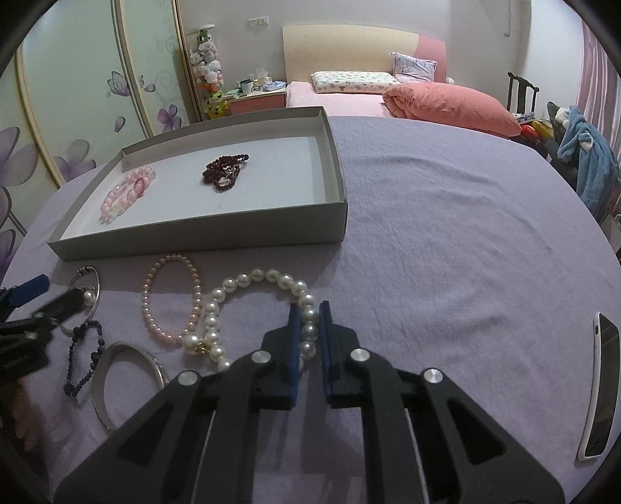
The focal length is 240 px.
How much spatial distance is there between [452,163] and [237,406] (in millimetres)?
291

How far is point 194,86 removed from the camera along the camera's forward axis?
4.884ft

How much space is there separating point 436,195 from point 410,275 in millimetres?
97

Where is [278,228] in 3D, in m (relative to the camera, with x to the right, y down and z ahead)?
(-0.019, -0.015, 0.142)

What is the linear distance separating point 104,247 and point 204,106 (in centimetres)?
210.5

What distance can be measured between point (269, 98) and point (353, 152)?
1686 mm

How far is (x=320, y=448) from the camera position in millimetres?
82

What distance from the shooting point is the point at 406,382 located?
0.217ft

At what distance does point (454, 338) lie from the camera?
0.361 ft

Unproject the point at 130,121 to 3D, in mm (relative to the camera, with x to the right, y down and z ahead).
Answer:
(-1056, -771, 941)

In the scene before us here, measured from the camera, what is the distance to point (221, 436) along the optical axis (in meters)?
0.041

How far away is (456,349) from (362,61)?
2.150 metres

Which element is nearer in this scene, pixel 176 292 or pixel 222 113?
pixel 176 292

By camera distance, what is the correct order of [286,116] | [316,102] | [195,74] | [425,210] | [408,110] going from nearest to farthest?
[425,210] → [286,116] → [408,110] → [316,102] → [195,74]

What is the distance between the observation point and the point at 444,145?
0.256m

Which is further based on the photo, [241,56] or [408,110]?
[241,56]

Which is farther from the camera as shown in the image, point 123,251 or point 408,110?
point 408,110

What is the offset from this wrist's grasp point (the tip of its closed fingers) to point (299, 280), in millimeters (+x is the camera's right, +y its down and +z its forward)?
(-7, -21, 7)

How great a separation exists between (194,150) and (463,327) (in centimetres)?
34.3

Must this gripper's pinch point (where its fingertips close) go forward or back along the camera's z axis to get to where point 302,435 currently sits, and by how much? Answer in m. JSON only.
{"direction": "back", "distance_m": 0.042}

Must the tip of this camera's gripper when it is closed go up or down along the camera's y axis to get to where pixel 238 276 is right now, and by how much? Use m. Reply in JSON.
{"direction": "up", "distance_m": 0.022}

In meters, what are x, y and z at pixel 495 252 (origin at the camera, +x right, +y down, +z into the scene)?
(0.144, 0.000, 0.144)

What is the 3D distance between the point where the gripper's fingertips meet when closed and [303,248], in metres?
0.049

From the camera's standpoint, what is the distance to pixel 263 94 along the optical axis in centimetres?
147.6

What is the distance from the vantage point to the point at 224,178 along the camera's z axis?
0.698ft

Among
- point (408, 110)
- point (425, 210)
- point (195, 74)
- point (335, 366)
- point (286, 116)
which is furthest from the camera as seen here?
point (195, 74)

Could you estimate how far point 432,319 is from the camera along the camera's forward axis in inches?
4.68
